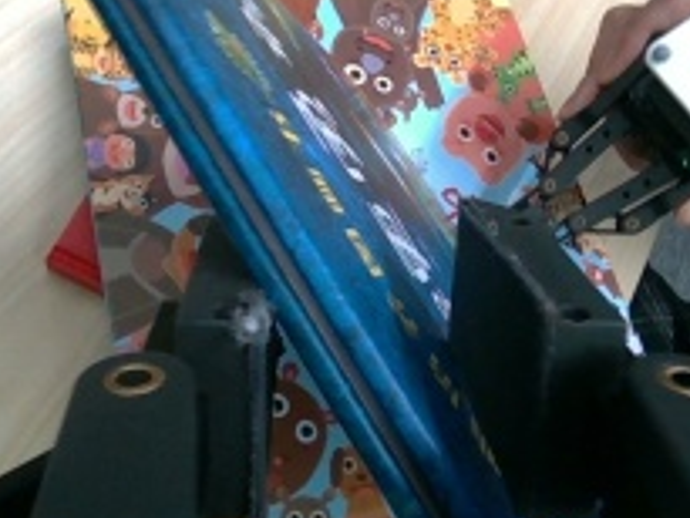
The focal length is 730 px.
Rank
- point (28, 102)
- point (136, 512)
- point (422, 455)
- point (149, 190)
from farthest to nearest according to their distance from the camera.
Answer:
point (28, 102) > point (149, 190) > point (422, 455) > point (136, 512)

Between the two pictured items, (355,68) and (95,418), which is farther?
(355,68)

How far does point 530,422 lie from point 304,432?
0.755ft

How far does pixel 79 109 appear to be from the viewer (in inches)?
12.22

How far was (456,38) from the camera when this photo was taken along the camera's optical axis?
407mm

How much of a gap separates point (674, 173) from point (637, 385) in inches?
11.13

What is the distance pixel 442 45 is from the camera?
0.402 metres

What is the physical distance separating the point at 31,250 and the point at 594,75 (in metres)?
0.265

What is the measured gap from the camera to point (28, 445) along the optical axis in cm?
29.2

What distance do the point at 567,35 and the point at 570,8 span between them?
0.082 feet

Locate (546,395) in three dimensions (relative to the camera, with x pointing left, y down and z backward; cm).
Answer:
(-2.0, 1.4, -7.7)

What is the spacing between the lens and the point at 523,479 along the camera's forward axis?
8.1 centimetres

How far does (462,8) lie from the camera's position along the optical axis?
417mm

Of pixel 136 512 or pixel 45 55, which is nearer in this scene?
pixel 136 512

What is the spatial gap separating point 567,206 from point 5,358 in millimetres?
268

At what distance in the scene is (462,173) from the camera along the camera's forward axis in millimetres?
376

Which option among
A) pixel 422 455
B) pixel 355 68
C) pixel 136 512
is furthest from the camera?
pixel 355 68

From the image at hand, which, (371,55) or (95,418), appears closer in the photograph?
(95,418)

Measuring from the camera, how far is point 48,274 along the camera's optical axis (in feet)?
1.034

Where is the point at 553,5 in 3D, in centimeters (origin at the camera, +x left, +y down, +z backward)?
(-14.1, -17.3, -49.3)

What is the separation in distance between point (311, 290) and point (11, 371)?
261 mm

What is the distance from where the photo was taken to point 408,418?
77 millimetres

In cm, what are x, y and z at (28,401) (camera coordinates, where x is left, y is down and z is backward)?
(13.1, 5.9, -29.7)
